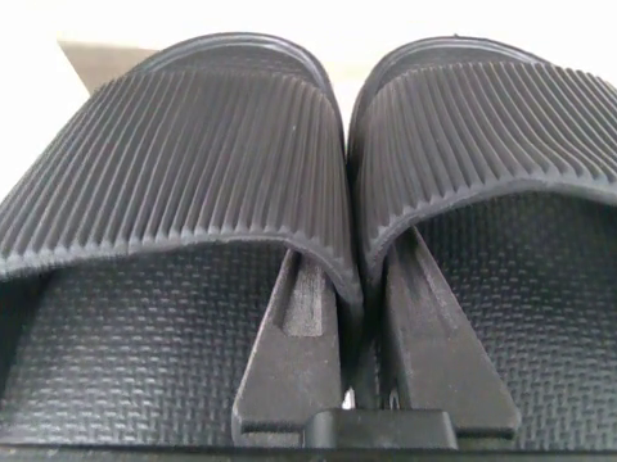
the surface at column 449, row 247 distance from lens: 12 centimeters
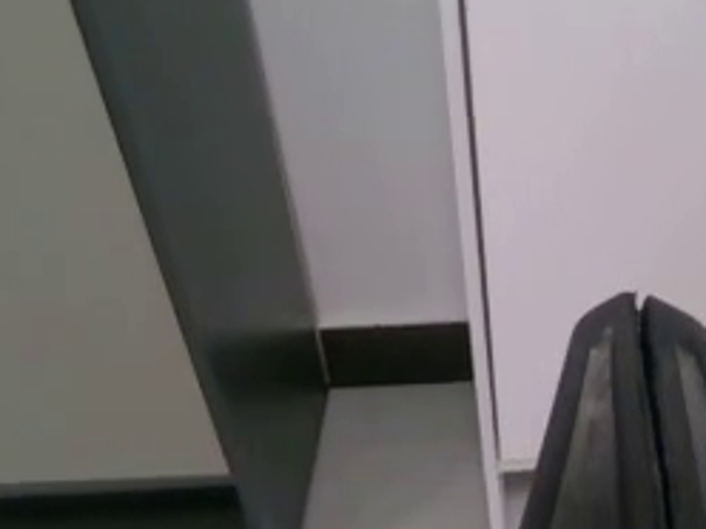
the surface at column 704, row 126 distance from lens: 43 centimeters
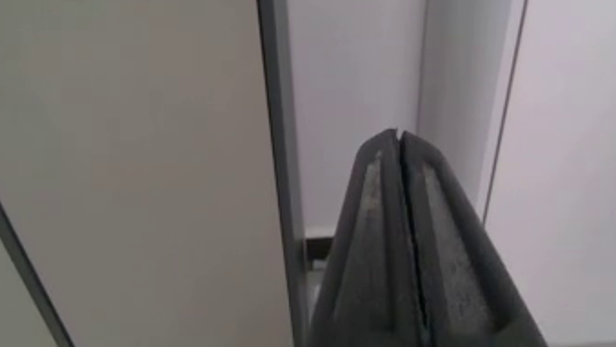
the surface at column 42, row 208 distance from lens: 46 centimeters
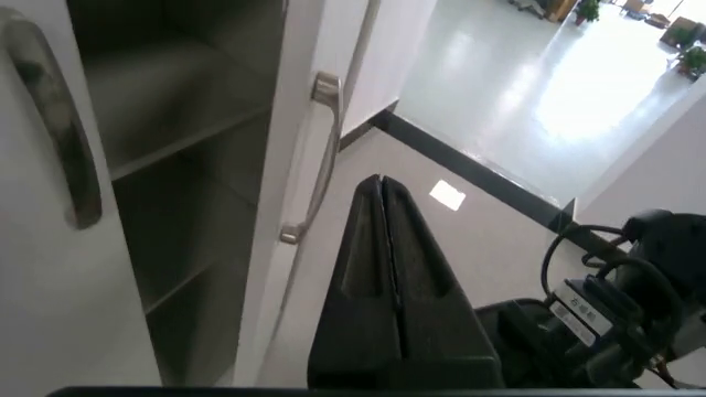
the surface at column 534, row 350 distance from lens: 28 centimeters
